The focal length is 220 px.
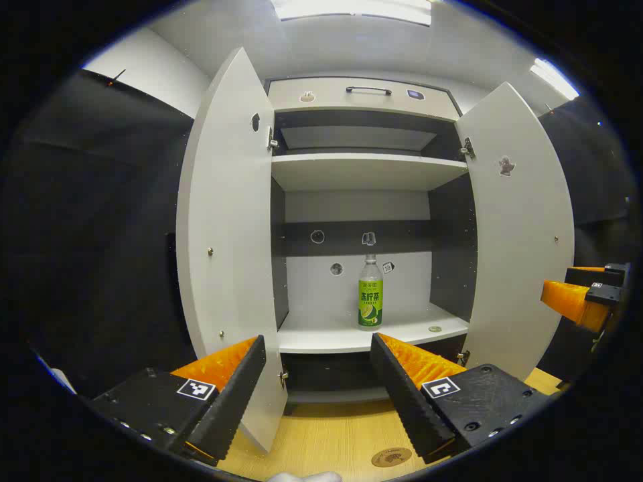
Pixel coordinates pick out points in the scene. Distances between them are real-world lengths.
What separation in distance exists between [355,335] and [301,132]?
0.60 metres

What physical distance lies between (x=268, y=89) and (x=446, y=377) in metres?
0.63

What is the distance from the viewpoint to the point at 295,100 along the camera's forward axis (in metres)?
0.40

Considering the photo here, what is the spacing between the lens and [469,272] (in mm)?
429

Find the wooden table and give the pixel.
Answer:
[319, 435]

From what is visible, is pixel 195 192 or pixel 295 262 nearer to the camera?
pixel 195 192

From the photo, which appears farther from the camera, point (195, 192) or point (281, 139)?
point (281, 139)

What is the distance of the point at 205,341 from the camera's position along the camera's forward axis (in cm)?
15.2

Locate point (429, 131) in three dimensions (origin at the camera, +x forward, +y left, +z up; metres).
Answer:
(0.468, -0.293, 0.343)

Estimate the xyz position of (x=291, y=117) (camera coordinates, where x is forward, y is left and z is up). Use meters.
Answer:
(0.429, 0.071, 0.330)

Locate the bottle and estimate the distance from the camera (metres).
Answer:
(370, 294), 0.469 metres

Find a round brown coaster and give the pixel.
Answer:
(390,458)

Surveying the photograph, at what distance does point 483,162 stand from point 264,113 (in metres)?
0.46

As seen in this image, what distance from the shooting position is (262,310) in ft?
1.08

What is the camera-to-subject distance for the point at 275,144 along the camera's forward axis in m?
0.40

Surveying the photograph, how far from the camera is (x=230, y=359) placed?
0.369 feet

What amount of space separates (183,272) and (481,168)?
0.53 m

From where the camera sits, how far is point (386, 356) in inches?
4.53

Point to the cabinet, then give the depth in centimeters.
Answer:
(359, 97), 38.9 centimeters

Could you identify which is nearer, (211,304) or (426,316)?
(211,304)

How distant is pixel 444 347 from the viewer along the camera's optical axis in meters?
0.48
